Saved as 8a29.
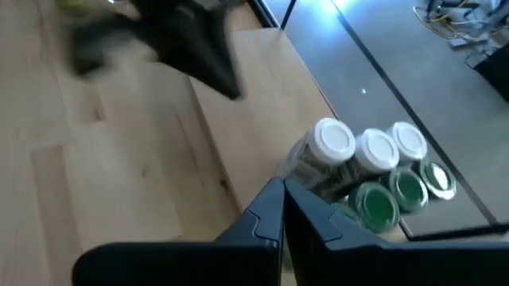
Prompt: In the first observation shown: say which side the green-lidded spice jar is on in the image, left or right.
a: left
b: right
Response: b: right

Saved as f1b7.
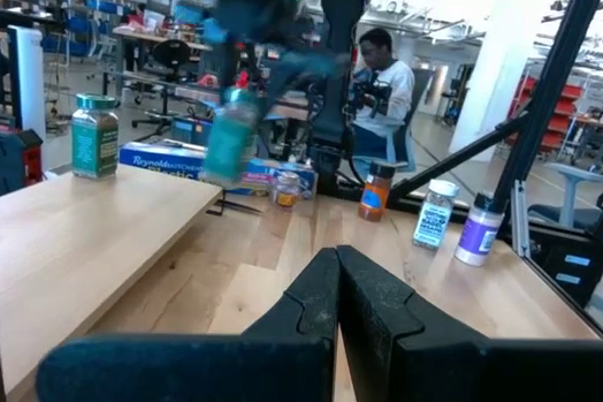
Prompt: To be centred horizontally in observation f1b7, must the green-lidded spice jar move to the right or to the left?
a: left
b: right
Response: b: right

